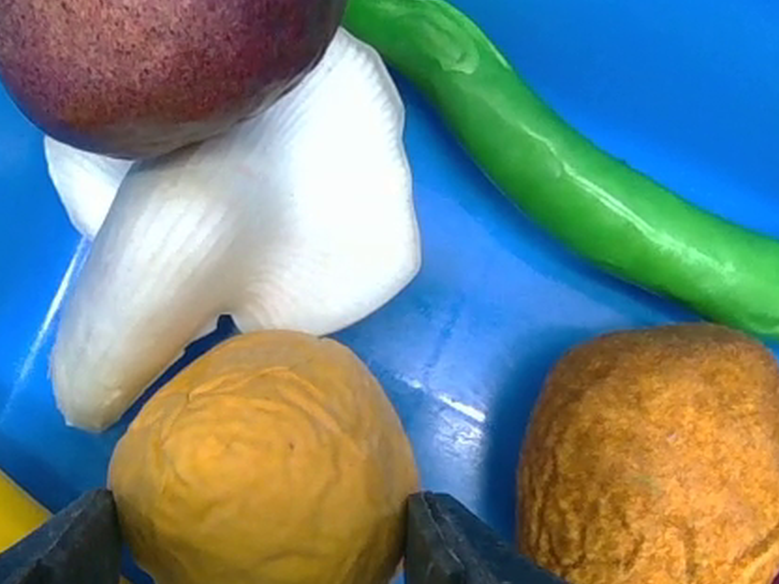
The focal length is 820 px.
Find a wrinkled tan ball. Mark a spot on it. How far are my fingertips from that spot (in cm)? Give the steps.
Where the fingertips would meet: at (264, 506), depth ≈ 14.9 cm
Wrinkled tan ball: at (264, 480), depth ≈ 12.8 cm
Forward = object depth − fingertip depth = 12.8 − 14.9 = -2.1 cm
Right of the fingertips ≈ 0.1 cm
Down from the fingertips ≈ -0.7 cm
Total distance = √(forward² + right² + down²) = √((-2.1)² + 0.1² + (-0.7)²) = 2.2 cm
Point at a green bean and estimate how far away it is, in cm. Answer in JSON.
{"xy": [714, 264], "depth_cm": 16.3}
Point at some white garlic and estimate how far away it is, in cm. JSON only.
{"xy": [264, 236], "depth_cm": 15.8}
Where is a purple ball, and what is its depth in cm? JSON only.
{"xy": [152, 40], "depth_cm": 11.1}
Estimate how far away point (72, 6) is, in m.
0.108
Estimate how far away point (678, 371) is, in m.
0.146
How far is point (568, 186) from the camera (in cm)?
16.2
